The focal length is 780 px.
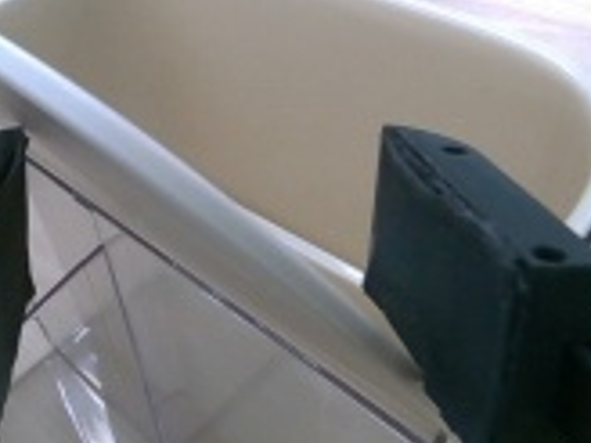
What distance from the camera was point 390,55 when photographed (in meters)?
0.197

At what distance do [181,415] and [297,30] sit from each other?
123 mm

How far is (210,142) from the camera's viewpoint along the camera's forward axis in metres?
0.257

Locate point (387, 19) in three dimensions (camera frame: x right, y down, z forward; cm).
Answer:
(2.1, -4.9, 19.2)

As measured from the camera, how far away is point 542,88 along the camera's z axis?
16.9 cm

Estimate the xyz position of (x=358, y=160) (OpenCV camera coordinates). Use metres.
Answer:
(0.016, -0.017, 0.225)

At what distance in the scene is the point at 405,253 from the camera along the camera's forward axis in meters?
0.099

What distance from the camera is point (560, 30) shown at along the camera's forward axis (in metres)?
0.419

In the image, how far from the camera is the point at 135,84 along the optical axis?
24.5cm

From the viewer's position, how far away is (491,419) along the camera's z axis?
8.4 cm

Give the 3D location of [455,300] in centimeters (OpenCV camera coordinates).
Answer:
(1.6, 0.8, 8.9)

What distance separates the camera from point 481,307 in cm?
8.4

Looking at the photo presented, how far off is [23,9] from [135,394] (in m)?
0.126

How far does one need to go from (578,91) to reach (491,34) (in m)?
0.025

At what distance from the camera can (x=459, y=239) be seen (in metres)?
0.087
